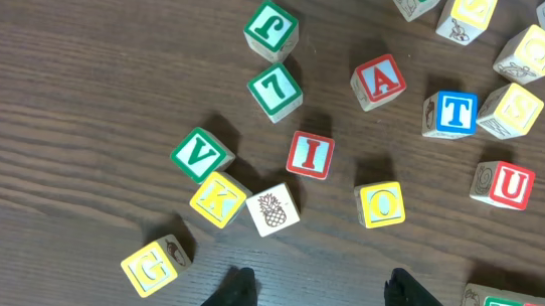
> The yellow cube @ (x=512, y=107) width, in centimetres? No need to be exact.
I'd put it at 4 cm.
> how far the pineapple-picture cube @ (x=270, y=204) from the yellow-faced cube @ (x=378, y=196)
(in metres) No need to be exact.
Somewhere around 0.08 m.
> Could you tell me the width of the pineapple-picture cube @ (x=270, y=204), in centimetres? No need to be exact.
3 cm, roughly.
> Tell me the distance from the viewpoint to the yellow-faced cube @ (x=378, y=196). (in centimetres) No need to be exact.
Somewhere near 24 cm.
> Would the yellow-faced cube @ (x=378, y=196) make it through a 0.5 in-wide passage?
No.
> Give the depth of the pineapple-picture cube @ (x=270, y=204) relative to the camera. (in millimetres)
It's roughly 232 mm from the lens.
